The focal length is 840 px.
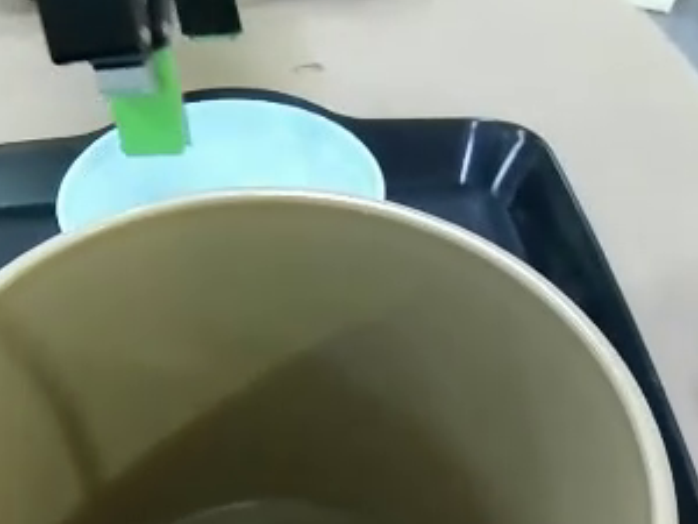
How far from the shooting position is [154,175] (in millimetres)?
290

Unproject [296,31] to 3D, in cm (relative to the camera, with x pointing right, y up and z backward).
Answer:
(-2.9, 13.9, -49.6)

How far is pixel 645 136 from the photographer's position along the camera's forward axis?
0.436 m

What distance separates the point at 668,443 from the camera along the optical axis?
0.260m

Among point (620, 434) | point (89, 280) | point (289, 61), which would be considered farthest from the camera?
point (289, 61)

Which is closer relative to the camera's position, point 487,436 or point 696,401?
point 487,436

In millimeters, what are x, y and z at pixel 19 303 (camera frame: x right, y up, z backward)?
(-46, -5, -112)

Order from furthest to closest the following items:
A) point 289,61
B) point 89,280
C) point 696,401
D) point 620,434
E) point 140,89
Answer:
point 289,61
point 696,401
point 140,89
point 89,280
point 620,434

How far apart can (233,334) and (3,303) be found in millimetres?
40

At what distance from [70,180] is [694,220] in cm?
28.1

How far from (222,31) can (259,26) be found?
6.61 inches

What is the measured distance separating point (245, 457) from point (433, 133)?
251 millimetres

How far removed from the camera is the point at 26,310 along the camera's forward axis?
4.48 inches

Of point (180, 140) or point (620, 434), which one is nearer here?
point (620, 434)

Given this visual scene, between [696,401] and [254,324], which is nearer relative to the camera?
[254,324]

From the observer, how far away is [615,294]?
11.99 inches

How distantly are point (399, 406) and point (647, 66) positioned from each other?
42.5cm

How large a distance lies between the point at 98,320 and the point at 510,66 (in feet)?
1.301

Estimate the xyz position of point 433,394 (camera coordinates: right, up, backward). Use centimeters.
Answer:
(1.4, -2.1, -13.4)

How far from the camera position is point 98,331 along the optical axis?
0.126 metres

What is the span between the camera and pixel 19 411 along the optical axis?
0.117 meters

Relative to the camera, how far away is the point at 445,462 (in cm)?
13.9

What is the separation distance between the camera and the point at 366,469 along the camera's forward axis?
152mm
